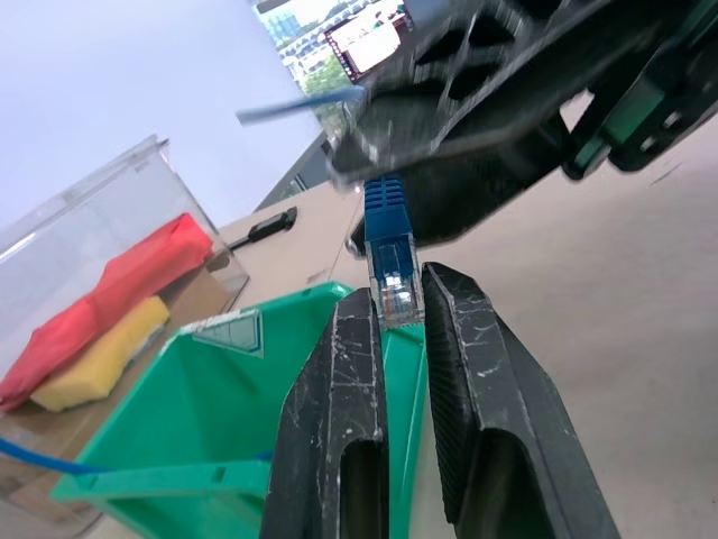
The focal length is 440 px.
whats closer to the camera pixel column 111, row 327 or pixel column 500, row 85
Should be pixel column 500, row 85.
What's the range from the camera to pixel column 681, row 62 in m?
0.08 meters.
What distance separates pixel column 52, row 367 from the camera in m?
Roughly 0.33 meters from the viewpoint.
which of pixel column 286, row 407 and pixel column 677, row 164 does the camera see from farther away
The farther one is pixel column 677, row 164.
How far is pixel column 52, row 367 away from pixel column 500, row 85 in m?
About 0.37 meters, straight-line.
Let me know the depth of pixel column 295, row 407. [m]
The depth is 0.06 meters.
